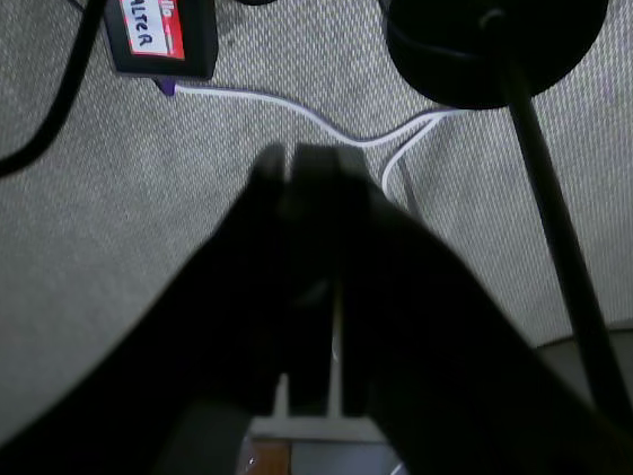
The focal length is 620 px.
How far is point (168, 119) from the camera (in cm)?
74.7
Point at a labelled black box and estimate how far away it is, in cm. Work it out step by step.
Location: (158, 20)
Endpoints: (105, 3), (213, 3)
Apparent size = 213 - 105 = 108 px
Real size ≈ 9.8 cm
Distance from the camera = focal length × real size / apparent size = 620 × 9.8 / 108 = 56.3 cm
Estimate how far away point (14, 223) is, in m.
0.89
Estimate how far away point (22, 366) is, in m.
1.21
